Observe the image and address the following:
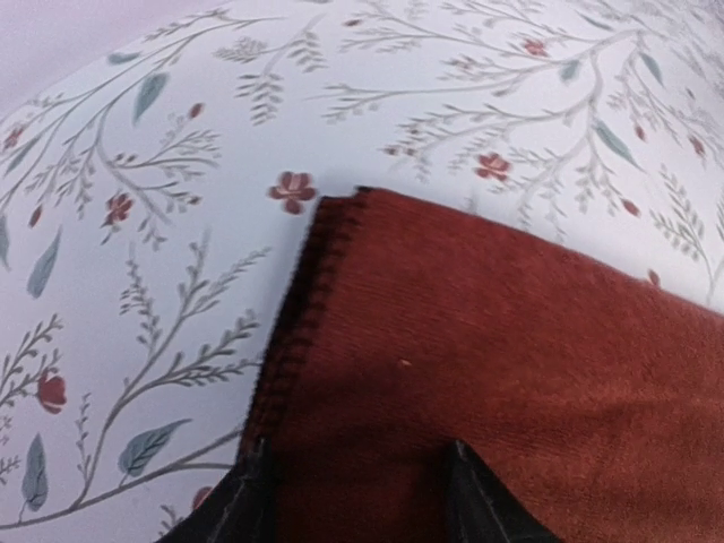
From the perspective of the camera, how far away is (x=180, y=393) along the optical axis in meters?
0.107

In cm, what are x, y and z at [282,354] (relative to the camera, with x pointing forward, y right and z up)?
(10.6, -2.2, -2.5)

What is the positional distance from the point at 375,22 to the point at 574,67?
0.105 meters

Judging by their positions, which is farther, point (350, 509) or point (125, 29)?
point (125, 29)

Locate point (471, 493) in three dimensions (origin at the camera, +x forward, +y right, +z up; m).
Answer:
(0.069, 0.024, -0.048)

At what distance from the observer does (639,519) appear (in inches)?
3.29

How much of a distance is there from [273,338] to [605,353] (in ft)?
0.337

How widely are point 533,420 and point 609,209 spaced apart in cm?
9.1

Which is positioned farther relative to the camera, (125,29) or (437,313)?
(125,29)

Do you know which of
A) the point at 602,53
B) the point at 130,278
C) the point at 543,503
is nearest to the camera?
the point at 543,503

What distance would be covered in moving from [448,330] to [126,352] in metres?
0.103

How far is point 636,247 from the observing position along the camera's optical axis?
0.412 feet

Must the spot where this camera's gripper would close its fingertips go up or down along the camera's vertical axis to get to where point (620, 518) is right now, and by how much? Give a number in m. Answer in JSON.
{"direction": "down", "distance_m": 0.028}

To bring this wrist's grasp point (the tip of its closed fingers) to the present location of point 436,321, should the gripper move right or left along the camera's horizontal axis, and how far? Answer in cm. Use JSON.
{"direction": "right", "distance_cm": 2.1}

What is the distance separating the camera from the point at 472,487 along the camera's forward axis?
2.74 inches

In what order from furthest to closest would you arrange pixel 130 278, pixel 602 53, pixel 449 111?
pixel 602 53, pixel 449 111, pixel 130 278

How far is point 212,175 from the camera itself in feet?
0.437

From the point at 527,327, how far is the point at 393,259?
0.146 ft

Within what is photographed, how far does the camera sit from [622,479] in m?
0.088

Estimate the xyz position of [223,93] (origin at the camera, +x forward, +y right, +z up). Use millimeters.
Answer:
(148, -58, 74)

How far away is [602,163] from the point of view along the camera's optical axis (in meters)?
0.139

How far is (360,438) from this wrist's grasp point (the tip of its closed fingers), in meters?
0.006

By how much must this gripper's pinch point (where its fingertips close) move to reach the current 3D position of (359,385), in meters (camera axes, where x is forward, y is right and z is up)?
(0.006, 0.000, 0.020)

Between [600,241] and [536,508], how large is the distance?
0.096 m

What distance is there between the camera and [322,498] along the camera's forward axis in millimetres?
91

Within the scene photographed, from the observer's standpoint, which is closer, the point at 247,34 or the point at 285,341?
the point at 285,341

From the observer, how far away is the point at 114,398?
10.5cm
